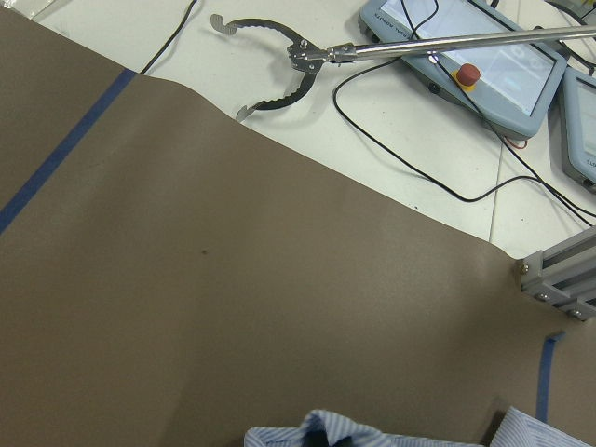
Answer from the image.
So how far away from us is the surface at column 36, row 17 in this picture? 47.8 centimetres, roughly.
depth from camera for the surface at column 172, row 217 Somewhere near 30.6 centimetres.
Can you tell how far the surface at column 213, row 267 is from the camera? Somewhere near 29.8 centimetres.
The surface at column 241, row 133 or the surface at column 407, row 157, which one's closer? The surface at column 241, row 133 sits closer.
